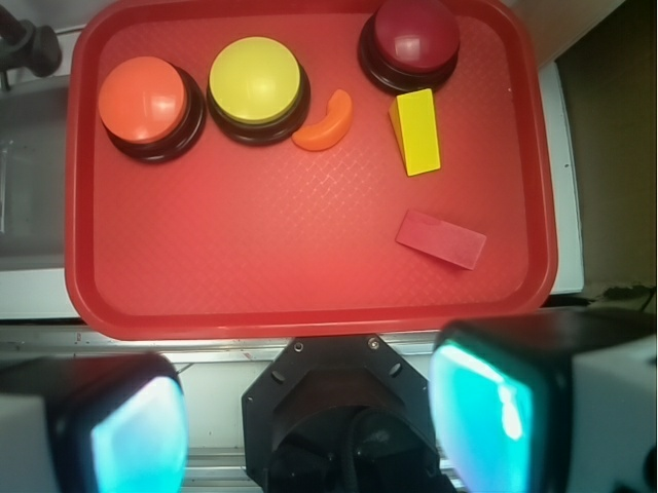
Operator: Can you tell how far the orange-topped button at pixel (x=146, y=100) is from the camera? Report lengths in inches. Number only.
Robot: 11
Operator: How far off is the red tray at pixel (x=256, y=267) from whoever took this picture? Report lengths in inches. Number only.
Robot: 12
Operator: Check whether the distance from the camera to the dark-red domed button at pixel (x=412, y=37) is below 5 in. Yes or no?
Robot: No.
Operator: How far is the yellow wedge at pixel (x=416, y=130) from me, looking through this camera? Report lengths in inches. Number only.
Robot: 12
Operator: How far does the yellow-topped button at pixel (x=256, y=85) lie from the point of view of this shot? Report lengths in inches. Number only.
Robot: 11
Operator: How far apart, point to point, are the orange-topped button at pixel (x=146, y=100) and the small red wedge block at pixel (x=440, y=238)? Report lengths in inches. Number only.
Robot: 11
